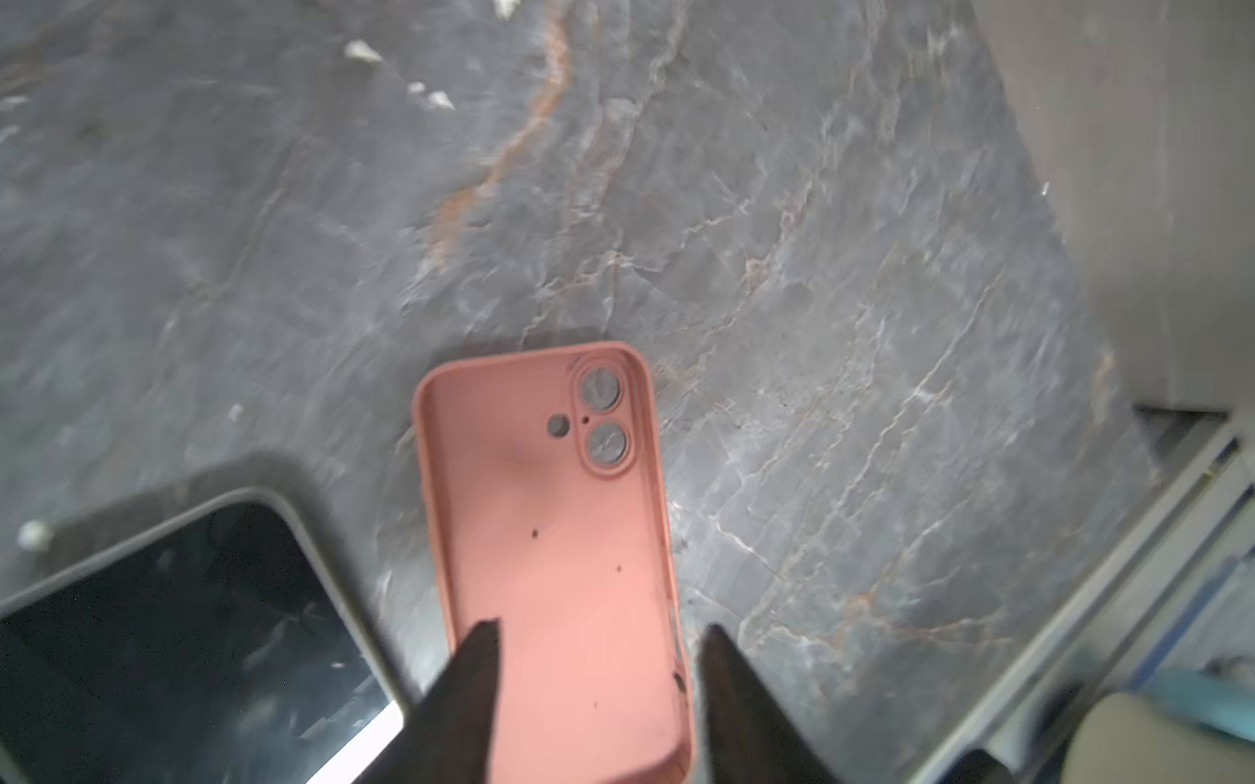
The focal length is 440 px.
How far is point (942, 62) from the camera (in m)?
0.187
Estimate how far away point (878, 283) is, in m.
0.181
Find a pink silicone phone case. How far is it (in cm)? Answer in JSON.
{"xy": [551, 532], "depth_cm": 14.9}
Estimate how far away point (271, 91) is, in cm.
12.7
